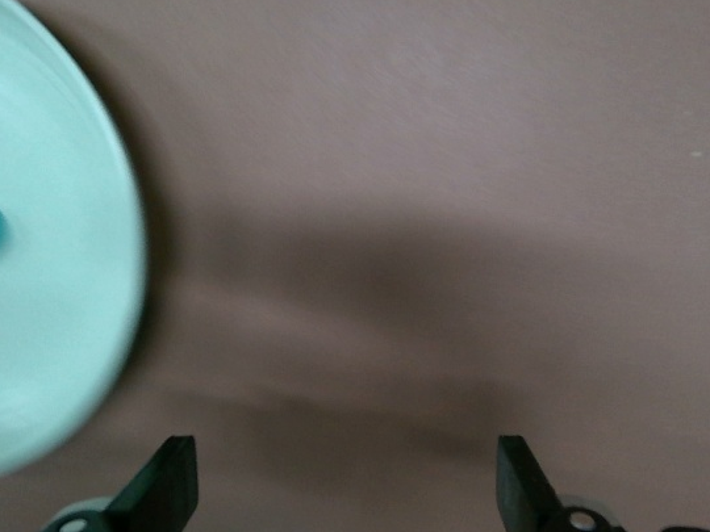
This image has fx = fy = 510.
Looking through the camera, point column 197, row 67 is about 19.2 centimeters away.
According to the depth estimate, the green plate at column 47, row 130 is 19.5 centimeters from the camera.
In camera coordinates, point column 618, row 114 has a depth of 18.2 centimeters.
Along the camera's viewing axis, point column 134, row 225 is 17.7 centimeters out.
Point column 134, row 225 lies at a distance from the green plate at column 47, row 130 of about 5.8 centimeters.
